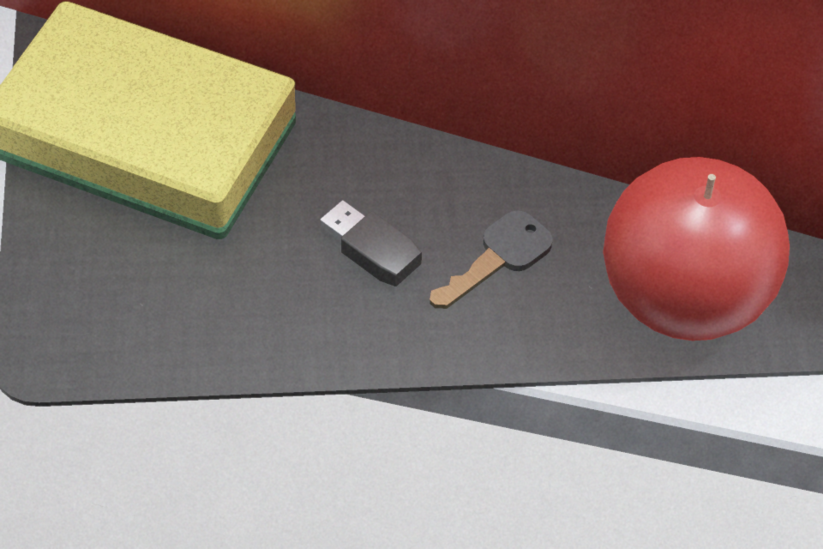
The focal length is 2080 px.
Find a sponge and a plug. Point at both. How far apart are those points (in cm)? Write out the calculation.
Sponge: pixel (143, 118), depth ≈ 74.6 cm
Plug: pixel (373, 244), depth ≈ 73.4 cm
Offset in the image plane ≈ 9.4 cm
Depth offset = 74.6 - 73.4 = 1.2 cm
Total distance = √(offset in the image plane² + depth offset²) = √(9.4² + 1.2²) = 9.5 cm
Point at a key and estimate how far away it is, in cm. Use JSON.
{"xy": [499, 254], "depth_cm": 74.0}
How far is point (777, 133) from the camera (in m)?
0.716
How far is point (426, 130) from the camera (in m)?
0.778
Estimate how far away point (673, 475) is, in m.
1.682
